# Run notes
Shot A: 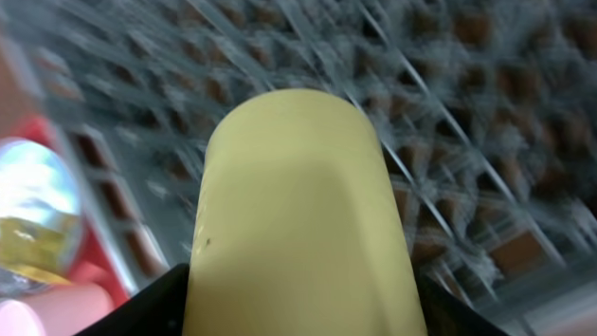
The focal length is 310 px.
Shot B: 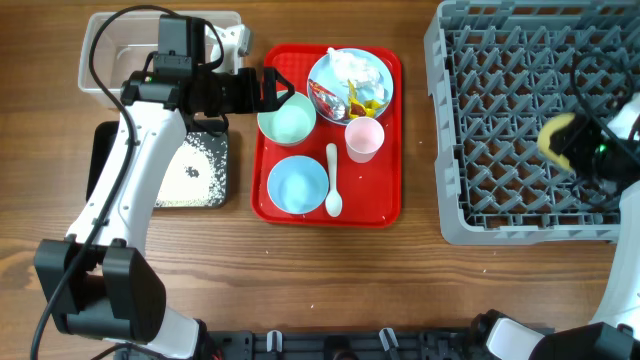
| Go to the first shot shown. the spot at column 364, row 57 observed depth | 10.5 inches |
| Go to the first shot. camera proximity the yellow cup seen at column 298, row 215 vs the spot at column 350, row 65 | the yellow cup seen at column 298, row 215 |
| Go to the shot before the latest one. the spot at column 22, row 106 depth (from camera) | 16.1 inches |
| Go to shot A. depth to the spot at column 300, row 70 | 11.1 inches |
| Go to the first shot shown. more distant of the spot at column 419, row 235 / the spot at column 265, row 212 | the spot at column 419, row 235 |
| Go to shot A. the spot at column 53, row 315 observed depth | 11.3 inches |
